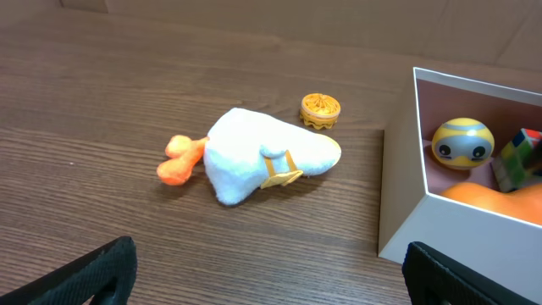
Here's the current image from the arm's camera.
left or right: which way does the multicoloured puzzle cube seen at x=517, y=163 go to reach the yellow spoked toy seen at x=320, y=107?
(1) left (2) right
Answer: (1) left
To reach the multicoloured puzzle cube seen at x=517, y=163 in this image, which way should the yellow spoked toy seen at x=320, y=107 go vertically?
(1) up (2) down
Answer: (2) down
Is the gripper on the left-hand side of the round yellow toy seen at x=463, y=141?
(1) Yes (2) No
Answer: (1) Yes
